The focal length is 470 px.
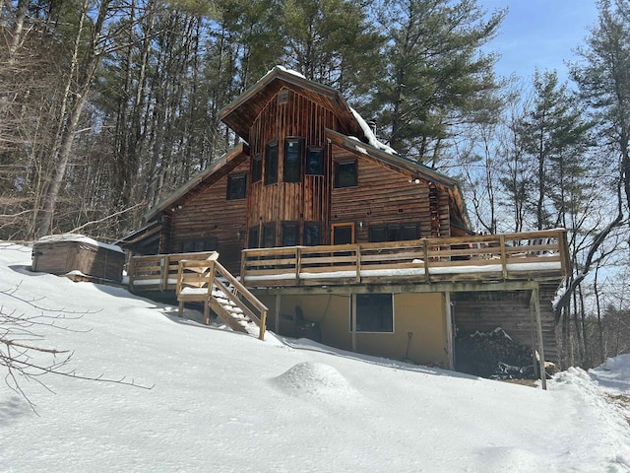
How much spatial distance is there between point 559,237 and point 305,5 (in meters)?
20.2

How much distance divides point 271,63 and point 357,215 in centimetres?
1372

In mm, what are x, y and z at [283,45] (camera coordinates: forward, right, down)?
(26531, -1767, -10857)

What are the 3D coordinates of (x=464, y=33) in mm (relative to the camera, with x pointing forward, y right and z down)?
(26016, 8335, -11306)

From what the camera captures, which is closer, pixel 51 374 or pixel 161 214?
pixel 51 374

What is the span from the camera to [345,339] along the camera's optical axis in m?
15.5

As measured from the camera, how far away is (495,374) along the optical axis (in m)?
15.5

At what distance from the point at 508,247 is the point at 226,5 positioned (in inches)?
895

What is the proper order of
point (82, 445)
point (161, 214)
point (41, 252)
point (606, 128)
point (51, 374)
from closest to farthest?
point (82, 445), point (51, 374), point (41, 252), point (161, 214), point (606, 128)

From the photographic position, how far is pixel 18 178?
1780 cm

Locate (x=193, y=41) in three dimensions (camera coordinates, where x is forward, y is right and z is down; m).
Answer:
(29.61, -7.73, -12.37)

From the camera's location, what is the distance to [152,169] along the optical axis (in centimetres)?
2709

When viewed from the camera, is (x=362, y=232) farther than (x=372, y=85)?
No

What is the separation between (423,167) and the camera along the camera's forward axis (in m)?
15.5

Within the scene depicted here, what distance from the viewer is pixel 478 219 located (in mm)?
31078

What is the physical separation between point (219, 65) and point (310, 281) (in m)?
19.2

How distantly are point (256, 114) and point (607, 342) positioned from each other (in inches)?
1902

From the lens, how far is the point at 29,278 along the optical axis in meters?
13.1

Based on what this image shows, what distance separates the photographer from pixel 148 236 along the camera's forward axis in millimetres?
20703

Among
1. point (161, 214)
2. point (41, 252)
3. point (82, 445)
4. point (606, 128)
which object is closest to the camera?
point (82, 445)

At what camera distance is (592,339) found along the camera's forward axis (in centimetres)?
4703

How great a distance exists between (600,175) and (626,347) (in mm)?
29118

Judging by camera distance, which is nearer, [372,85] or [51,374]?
[51,374]
